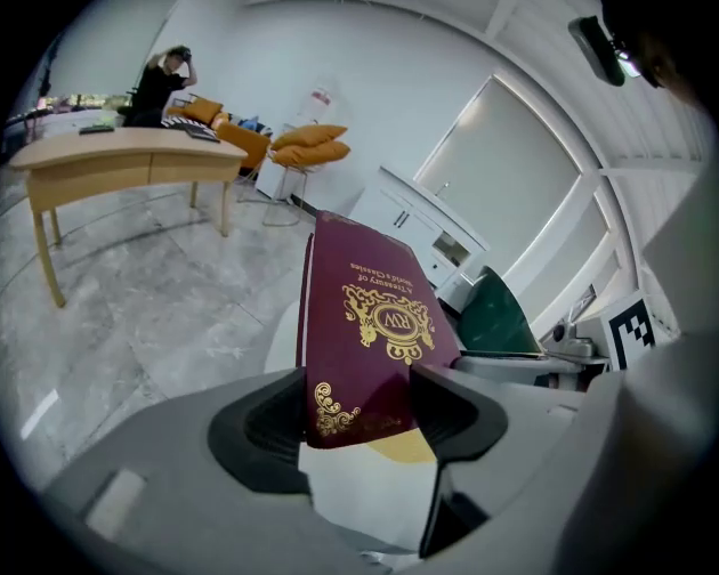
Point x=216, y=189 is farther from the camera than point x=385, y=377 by 975 millimeters.
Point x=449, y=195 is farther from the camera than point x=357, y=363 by 1405 millimeters.
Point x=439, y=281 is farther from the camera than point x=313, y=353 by 1228 millimeters.
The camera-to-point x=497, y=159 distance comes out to 1203 millimeters.
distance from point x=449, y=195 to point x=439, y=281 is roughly 928 millimeters
